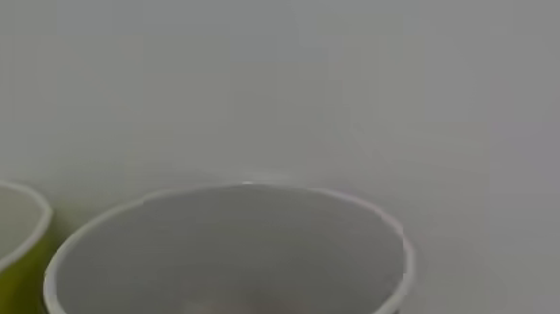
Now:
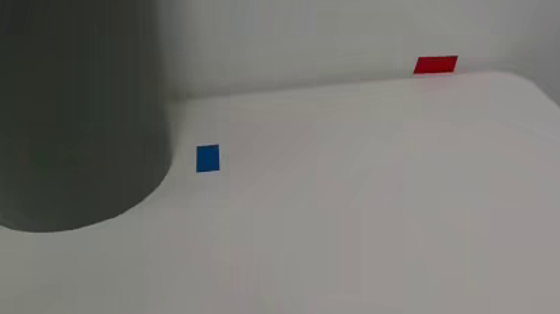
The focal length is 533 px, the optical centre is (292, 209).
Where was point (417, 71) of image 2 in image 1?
out of view
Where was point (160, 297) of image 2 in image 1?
out of view
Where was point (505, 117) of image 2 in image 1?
out of view
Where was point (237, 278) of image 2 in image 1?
out of view
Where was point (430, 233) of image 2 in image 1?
out of view
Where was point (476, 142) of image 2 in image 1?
out of view
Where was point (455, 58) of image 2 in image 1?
out of view
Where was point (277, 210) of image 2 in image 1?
out of view
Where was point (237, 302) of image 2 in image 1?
out of view
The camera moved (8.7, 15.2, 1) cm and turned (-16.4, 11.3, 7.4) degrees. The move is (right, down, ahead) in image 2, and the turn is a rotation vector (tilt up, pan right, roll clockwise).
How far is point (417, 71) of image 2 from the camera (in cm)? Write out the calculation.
In image 1: out of view, so can't triangulate
Depth ≈ 54.5 cm
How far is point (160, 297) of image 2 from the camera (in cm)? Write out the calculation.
In image 1: out of view, so can't triangulate
Depth ≈ 33.0 cm
